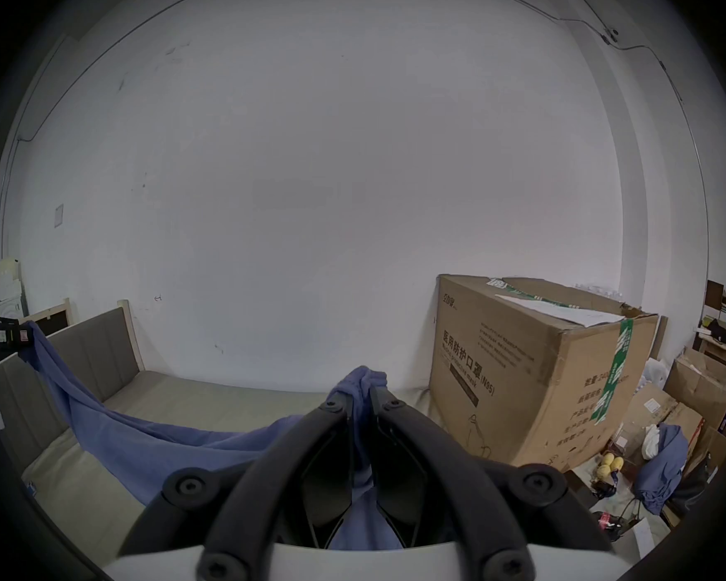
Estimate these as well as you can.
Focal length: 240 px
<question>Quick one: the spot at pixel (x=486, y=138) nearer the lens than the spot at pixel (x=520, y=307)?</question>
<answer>no</answer>
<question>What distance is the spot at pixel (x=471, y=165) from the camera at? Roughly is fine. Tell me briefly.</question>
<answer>79 centimeters from the camera.</answer>
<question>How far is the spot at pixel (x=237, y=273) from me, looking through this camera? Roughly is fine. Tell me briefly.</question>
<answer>I'd estimate 84 centimeters.</answer>
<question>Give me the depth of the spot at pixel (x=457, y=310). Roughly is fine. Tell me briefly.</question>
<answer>It's about 72 centimeters away.</answer>
